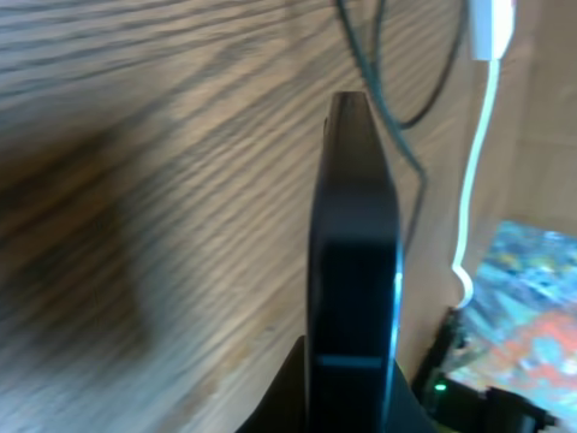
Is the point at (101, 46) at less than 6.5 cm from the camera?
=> No.
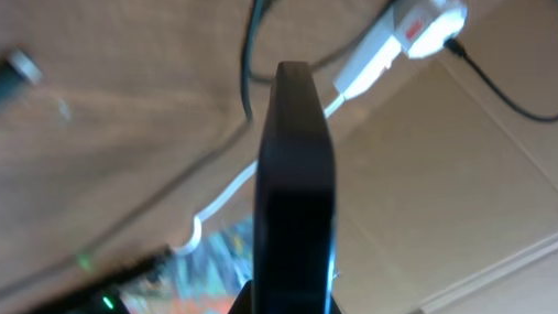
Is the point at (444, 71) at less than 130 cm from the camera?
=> Yes.
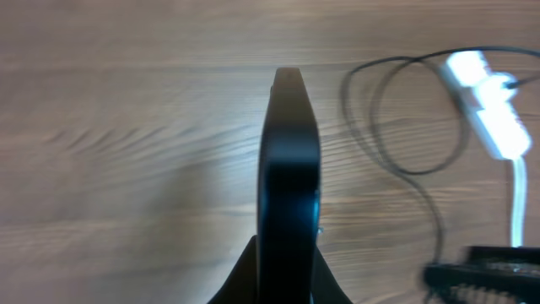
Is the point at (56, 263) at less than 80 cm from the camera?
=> Yes.
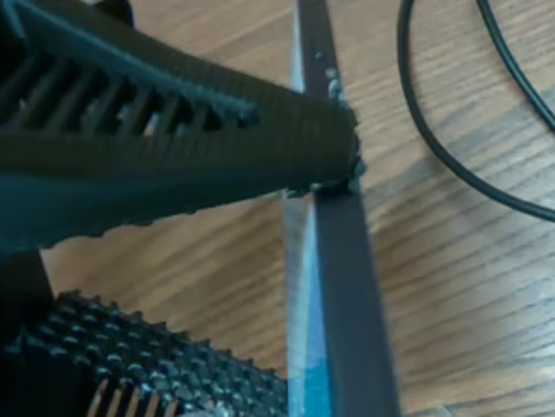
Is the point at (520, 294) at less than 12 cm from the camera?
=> No.
